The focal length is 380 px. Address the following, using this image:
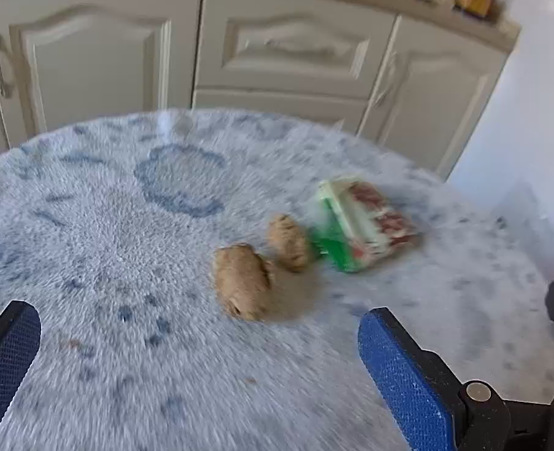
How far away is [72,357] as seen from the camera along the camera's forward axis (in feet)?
0.533

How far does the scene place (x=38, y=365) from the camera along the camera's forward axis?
15.4cm

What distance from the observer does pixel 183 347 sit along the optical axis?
7.27 inches

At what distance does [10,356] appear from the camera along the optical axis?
0.255 feet

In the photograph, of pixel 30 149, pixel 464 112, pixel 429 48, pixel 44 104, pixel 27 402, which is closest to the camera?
pixel 27 402

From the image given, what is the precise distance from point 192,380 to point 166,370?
0.54 inches

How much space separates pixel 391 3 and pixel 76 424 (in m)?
0.809

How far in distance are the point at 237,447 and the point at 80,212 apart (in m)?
0.171

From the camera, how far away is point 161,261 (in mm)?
216

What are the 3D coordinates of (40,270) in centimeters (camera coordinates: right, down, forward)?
(-13.4, 2.8, 18.8)

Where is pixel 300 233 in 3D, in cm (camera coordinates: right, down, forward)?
(1.5, 0.5, 23.9)

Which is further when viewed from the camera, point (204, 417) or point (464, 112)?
point (464, 112)

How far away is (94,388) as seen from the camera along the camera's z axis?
6.15 inches

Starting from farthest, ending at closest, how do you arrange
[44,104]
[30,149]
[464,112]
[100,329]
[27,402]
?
[464,112]
[44,104]
[30,149]
[100,329]
[27,402]

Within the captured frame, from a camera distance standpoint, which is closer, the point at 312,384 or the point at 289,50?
the point at 312,384

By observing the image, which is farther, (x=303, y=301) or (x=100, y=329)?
(x=303, y=301)

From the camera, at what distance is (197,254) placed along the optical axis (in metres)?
0.226

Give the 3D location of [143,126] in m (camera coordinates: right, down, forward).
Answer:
(-0.110, -0.083, 0.298)

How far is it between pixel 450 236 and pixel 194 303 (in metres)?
0.213

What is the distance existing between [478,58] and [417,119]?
0.240 metres

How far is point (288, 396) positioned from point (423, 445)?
0.115 metres

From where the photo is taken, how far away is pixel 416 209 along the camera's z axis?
1.006 ft

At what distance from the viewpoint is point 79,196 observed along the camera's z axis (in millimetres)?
232
